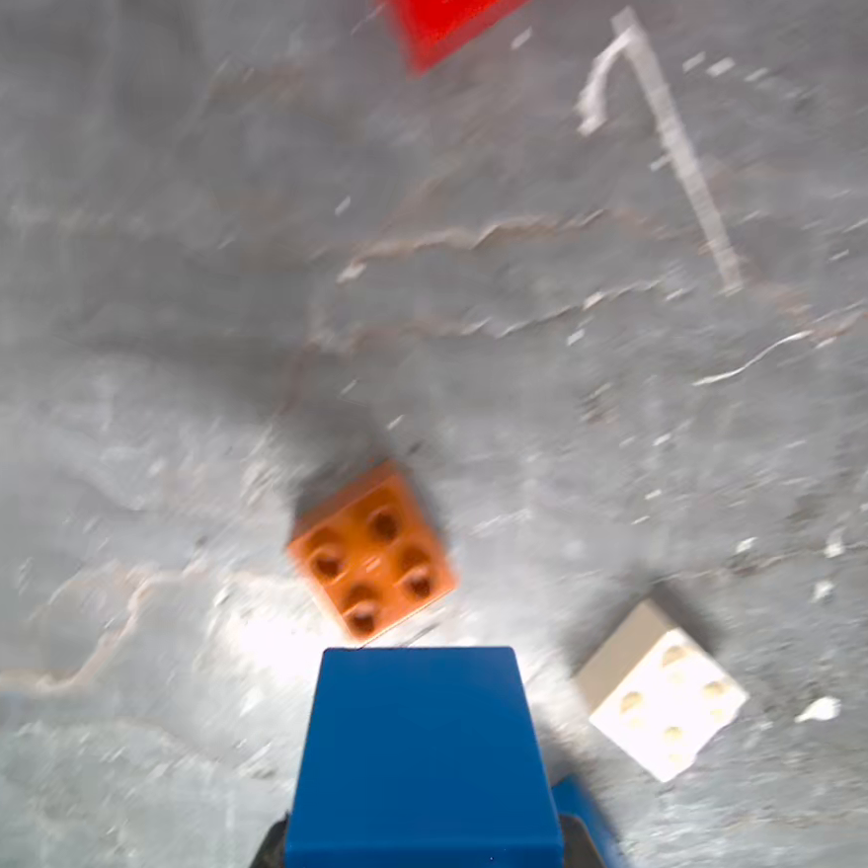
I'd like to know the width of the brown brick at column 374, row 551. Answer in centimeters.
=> Approx. 3.1 cm
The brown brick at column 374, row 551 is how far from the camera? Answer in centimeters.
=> Approx. 15.8 cm
